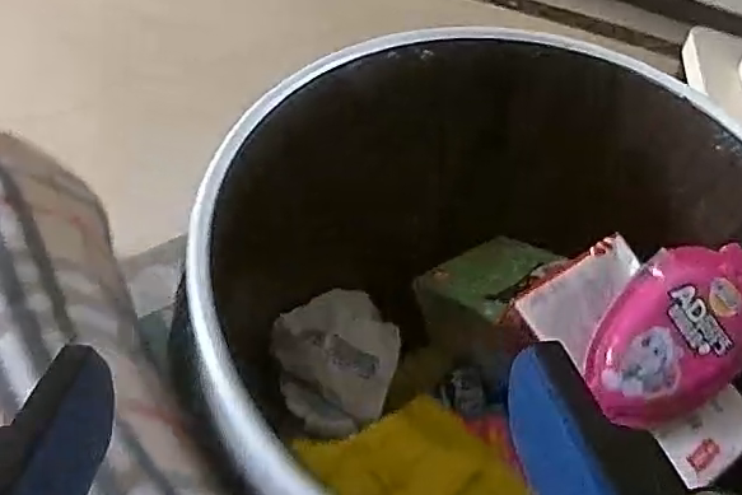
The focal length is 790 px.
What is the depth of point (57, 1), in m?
1.18
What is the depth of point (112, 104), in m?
1.01
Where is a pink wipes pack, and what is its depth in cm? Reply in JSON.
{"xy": [676, 332], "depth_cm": 20.4}
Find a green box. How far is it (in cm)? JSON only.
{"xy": [483, 288], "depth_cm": 30.4}
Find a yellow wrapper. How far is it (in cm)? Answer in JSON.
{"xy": [419, 472], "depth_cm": 20.2}
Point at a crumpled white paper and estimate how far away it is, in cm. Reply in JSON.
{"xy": [336, 351], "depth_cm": 30.7}
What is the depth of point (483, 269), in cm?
31.5
